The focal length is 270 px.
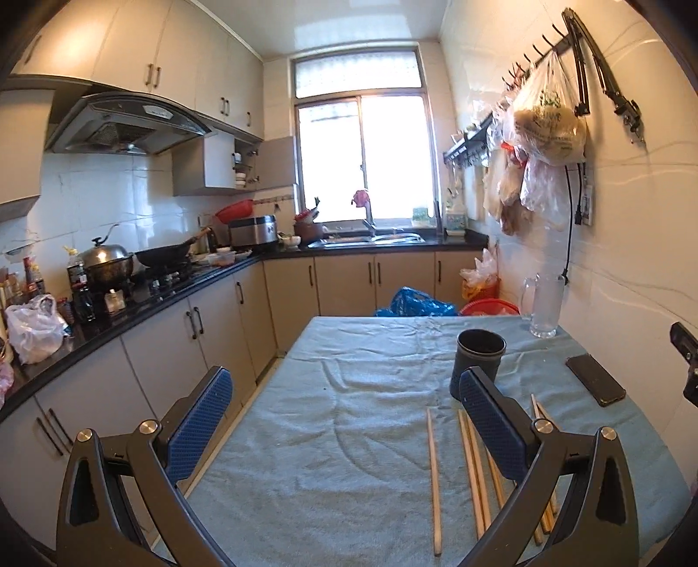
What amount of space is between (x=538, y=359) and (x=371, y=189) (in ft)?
6.321

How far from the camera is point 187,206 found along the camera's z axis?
64.03 inches

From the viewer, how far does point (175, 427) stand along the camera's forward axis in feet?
0.213

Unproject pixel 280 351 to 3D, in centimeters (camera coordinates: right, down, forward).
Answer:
(-50.0, 45.3, 193.0)

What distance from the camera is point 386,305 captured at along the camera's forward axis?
5.540 ft

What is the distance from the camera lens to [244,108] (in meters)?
1.586

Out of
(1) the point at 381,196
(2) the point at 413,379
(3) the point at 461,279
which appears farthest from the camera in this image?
(1) the point at 381,196

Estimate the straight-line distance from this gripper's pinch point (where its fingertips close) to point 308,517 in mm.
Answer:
235

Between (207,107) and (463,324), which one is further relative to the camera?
(207,107)

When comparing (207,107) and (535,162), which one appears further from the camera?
(207,107)

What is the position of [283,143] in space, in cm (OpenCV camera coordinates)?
(-54.1, -124.6, 198.8)

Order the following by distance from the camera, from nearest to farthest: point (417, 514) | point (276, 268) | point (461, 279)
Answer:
point (417, 514) < point (461, 279) < point (276, 268)

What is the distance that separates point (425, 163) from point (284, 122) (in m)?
1.249

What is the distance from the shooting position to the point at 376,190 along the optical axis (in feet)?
6.879

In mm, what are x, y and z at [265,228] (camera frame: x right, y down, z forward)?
(-547, -417, 1719)

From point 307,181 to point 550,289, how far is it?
2.076 metres

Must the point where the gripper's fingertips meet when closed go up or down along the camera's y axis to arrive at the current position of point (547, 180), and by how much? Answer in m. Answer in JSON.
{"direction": "up", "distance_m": 0.399}

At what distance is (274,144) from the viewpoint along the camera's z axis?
1.992 m

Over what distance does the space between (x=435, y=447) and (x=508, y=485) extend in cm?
12.0

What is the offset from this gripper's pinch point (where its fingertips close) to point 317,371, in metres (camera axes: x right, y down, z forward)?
(-0.058, 0.126, 0.382)

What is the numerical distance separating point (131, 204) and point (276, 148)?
1308mm

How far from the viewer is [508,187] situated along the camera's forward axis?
3.003ft

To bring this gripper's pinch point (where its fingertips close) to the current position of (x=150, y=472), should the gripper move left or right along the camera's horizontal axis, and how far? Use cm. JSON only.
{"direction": "left", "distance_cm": 5.1}

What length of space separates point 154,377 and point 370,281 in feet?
4.241

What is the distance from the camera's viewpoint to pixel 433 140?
183.2 centimetres

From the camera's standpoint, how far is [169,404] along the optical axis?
0.825m

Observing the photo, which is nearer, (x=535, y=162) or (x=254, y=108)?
(x=535, y=162)
